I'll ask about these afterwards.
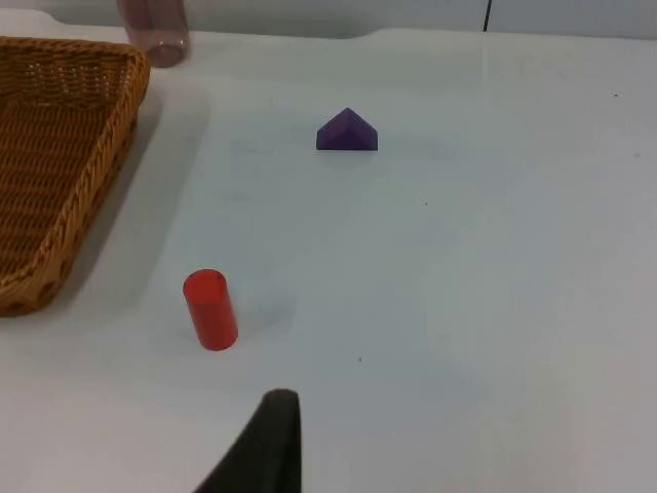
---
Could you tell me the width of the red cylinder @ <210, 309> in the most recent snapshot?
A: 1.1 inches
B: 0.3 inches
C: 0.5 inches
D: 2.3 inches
A
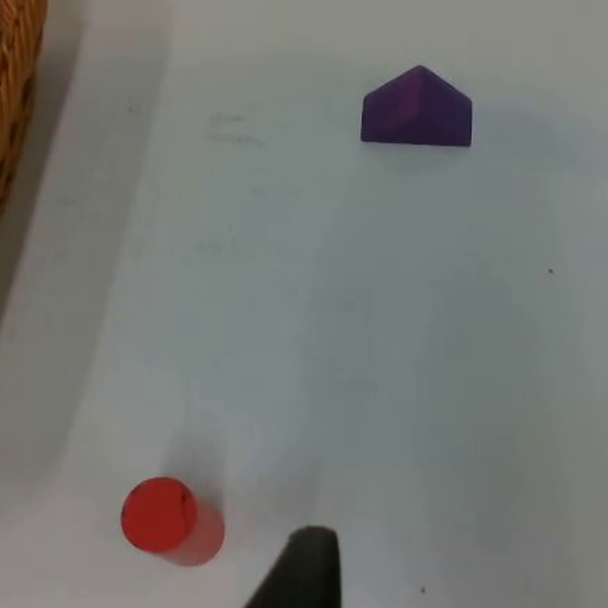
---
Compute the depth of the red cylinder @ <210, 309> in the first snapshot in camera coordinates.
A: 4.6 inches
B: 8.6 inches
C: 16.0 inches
C
